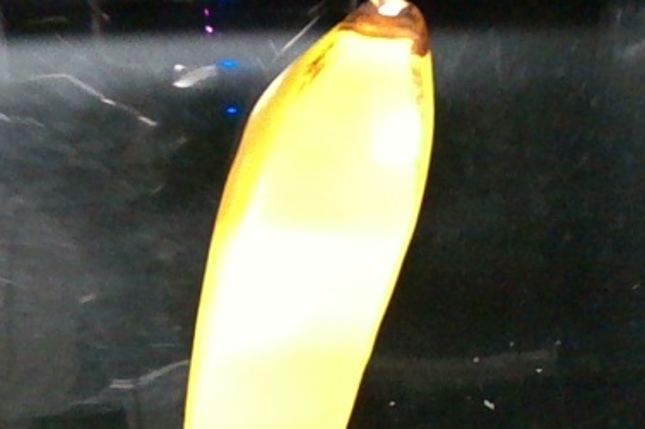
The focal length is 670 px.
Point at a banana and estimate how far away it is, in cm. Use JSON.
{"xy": [319, 212], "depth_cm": 11.4}
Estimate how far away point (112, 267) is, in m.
0.171
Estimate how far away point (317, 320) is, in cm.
11.8
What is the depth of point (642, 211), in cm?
17.7
